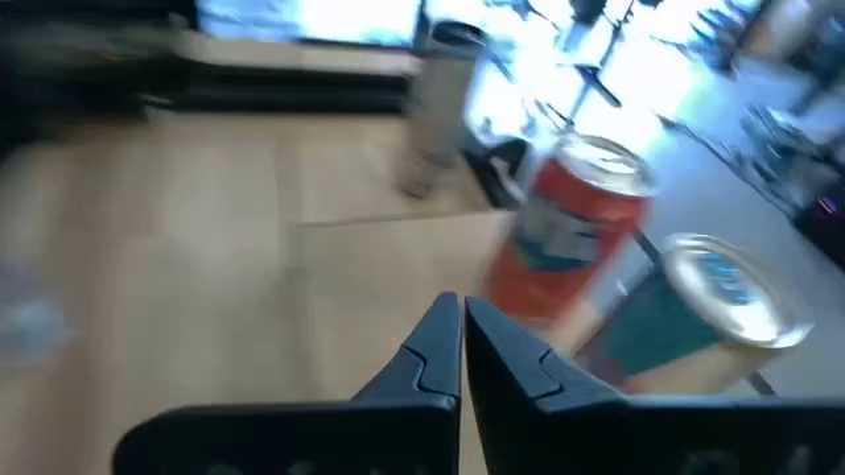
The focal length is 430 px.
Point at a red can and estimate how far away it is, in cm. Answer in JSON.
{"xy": [582, 211], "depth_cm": 21.9}
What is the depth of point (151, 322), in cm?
28.3
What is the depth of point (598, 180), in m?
0.21
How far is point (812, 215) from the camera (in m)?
2.12
